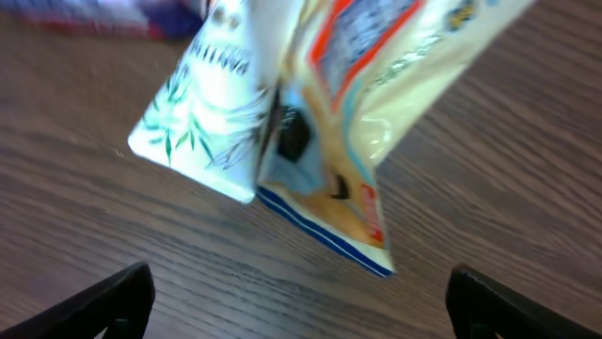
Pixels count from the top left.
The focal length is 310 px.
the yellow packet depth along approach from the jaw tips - 12.1 centimetres.
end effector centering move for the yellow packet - 3.0 centimetres to the right, 4.3 centimetres up.
